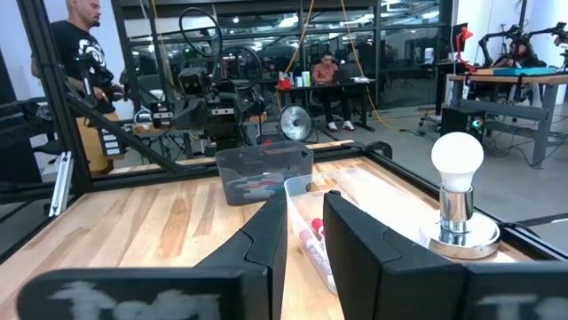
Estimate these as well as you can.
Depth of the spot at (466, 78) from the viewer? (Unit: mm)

Roughly 3141 mm.

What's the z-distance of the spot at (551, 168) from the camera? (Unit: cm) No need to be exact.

Roughly 271 cm.

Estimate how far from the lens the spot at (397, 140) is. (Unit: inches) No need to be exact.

Roughly 146 in.

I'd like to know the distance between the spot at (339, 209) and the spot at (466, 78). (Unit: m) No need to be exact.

Roughly 3.75 m.

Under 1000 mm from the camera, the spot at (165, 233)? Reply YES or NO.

YES.

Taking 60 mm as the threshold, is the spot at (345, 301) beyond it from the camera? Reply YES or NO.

YES.

